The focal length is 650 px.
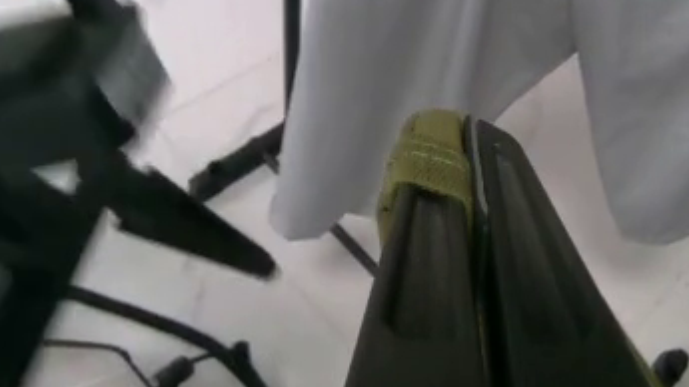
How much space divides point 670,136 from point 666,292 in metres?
0.545

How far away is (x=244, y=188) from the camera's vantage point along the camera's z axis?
1.109 metres

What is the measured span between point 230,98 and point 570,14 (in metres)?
0.782

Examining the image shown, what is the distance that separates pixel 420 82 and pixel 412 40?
0.050m

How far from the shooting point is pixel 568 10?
520 mm

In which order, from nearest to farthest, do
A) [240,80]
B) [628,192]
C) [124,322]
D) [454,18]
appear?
[454,18]
[628,192]
[124,322]
[240,80]

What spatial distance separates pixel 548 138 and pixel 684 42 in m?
0.704

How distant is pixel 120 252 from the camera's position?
1.036 m

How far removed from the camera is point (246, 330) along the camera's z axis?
988 millimetres

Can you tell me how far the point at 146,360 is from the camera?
0.953 metres

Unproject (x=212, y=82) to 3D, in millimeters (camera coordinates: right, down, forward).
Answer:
(-240, -207, 1213)

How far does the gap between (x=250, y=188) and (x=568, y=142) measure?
23.64 inches

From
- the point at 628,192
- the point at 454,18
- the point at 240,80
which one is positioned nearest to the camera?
the point at 454,18

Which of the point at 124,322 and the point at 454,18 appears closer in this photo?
the point at 454,18

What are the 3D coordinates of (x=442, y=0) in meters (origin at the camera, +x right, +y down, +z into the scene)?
(0.075, -0.147, 0.479)

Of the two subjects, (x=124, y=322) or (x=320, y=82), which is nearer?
(x=320, y=82)

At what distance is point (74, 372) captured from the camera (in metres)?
0.690

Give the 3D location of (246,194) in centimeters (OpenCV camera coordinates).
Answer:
(-16.0, 0.0, 110.5)

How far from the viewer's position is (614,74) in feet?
1.805

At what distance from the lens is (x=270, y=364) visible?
964 mm

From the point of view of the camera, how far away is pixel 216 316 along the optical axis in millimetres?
995

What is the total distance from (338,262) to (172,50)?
1.737 ft

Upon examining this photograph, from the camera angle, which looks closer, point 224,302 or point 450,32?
point 450,32
